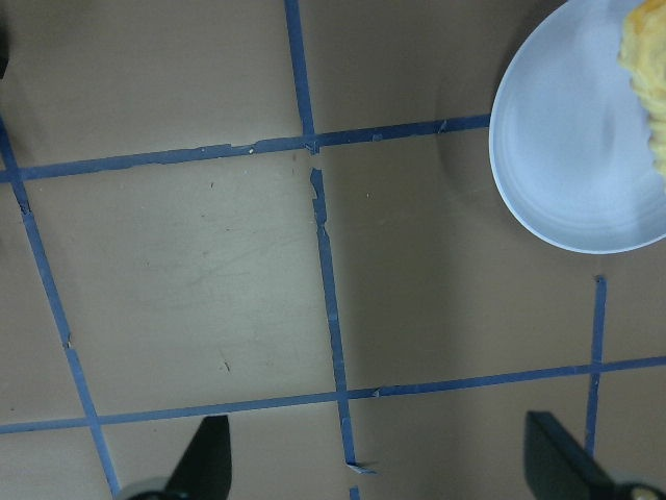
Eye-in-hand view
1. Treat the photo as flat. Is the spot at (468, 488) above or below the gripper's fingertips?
below
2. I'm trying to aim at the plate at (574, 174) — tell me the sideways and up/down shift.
right 0.184 metres / up 0.096 metres
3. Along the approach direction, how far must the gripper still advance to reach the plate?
0.246 metres
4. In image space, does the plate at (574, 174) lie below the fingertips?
no
